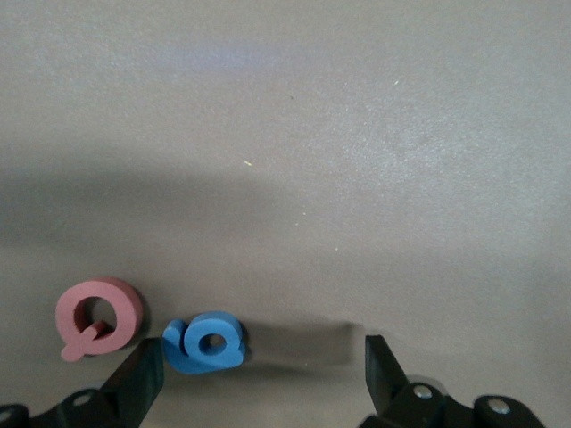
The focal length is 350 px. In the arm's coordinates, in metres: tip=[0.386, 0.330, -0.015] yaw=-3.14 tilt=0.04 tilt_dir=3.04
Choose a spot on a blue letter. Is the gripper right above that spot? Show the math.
Blue letter: at (204, 341)
Going straight down, the gripper lands at: (264, 341)
Gap right in the picture ≈ -0.026 m
Gap up in the picture ≈ 0.006 m
Picture right, in the arm's axes = (cos(yaw), sin(yaw)) = (cos(-3.14), sin(-3.14)) = (-1.000, -0.002)
Picture up, in the arm's axes = (-sin(yaw), cos(yaw)) = (0.002, -1.000)
Move = gap right × picture right + gap up × picture up = -0.026 × (-1.000, -0.002) + 0.006 × (0.002, -1.000) = (0.026, -0.006) m
New position = tip + move = (0.386, 0.330) + (0.026, -0.006) = (0.412, 0.324) m
Length of the move = √(0.026² + (-0.006)²) = 0.027 m
Lined up (within 0.02 m)? 0.027 ≥ 0.02, so no
